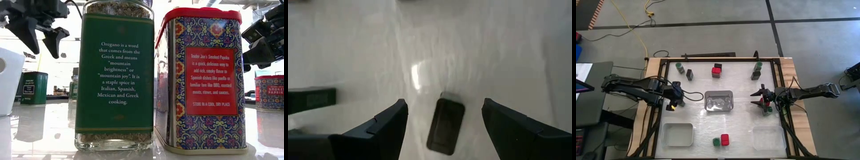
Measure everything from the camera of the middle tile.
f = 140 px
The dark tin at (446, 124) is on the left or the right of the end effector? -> For the dark tin at (446, 124), it's right.
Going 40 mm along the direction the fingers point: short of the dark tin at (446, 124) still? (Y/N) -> Y.
